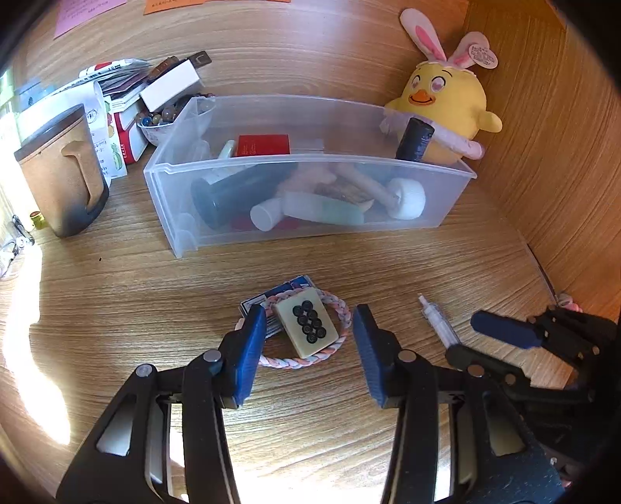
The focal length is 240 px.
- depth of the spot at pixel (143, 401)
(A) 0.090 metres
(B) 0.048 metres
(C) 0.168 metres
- (B)
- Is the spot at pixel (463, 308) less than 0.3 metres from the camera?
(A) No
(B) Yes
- (B)
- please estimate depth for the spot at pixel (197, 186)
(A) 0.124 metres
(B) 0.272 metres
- (A)
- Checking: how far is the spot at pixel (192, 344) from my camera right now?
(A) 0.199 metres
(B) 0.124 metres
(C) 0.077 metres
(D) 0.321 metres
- (B)
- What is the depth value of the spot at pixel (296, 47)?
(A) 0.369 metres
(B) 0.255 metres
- (B)
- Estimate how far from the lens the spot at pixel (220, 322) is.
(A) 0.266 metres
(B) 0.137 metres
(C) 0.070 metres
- (B)
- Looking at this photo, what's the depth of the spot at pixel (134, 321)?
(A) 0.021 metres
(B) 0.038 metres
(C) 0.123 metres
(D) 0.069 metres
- (C)
